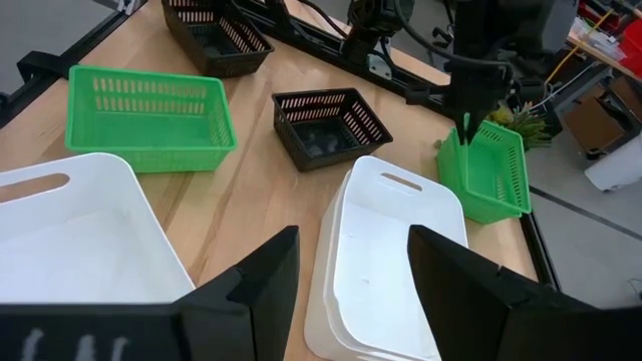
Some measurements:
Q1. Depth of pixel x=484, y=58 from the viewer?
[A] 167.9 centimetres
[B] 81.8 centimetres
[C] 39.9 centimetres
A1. C

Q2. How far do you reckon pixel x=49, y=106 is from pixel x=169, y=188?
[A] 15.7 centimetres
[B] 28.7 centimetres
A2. A

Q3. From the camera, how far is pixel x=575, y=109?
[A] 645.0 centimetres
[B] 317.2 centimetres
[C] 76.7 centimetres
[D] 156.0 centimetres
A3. B

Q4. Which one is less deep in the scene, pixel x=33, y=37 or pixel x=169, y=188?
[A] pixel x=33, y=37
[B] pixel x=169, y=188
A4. B

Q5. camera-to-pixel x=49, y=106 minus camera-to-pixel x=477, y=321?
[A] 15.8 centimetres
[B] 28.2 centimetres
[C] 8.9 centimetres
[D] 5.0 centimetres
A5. B

